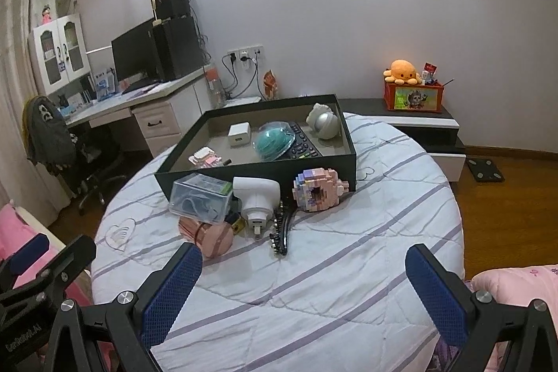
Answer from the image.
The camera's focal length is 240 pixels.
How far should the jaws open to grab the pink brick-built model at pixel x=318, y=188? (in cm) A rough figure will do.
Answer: 7 centimetres
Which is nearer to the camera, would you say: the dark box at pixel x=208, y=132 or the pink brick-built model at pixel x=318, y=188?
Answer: the pink brick-built model
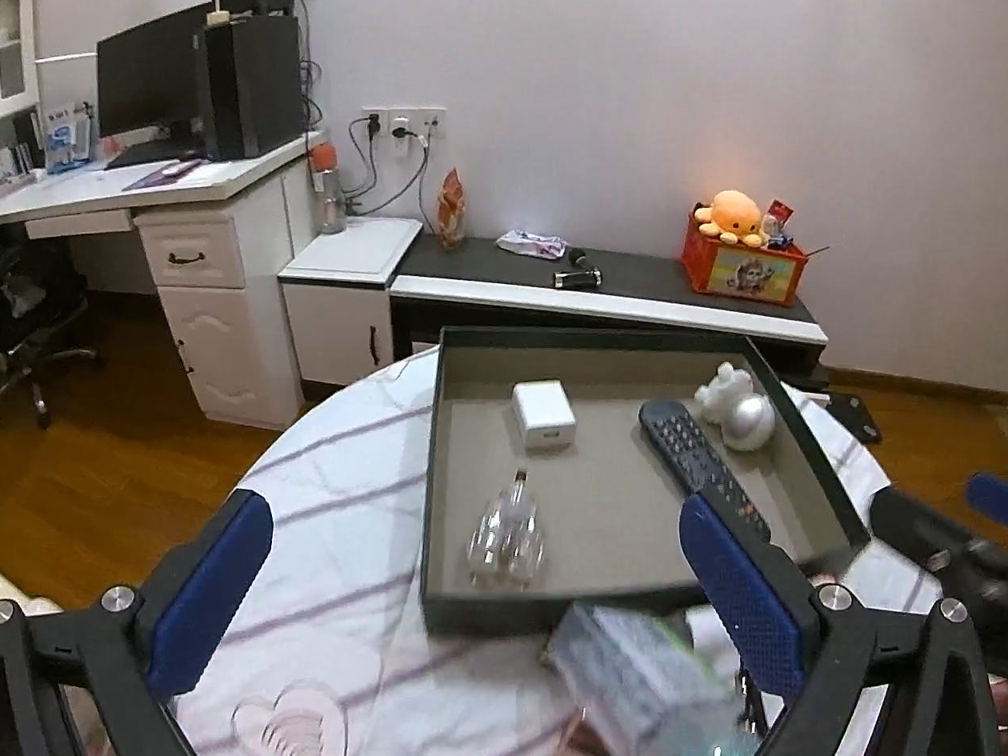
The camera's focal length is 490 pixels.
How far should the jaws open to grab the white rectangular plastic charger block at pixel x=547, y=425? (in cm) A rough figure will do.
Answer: 4 centimetres
